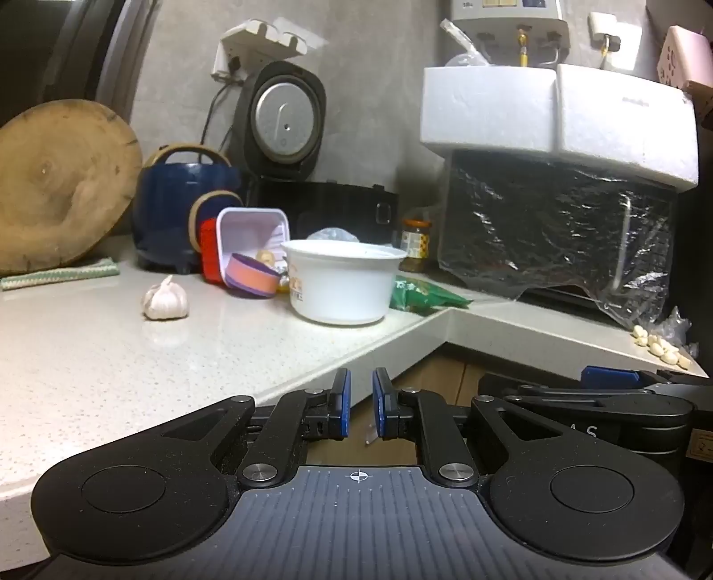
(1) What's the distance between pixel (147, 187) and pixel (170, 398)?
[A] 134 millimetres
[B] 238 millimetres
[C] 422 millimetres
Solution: C
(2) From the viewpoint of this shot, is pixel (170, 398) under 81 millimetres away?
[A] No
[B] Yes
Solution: A
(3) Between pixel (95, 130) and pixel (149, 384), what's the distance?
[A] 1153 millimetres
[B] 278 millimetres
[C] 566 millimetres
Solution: C
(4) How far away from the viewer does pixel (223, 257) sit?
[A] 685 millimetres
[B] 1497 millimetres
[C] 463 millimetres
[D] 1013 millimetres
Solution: C
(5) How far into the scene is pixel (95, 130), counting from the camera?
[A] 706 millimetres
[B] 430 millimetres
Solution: B
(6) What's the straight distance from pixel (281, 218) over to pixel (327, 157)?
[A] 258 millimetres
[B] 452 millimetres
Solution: B
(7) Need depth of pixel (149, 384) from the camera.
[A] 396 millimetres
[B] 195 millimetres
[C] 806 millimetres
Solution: B
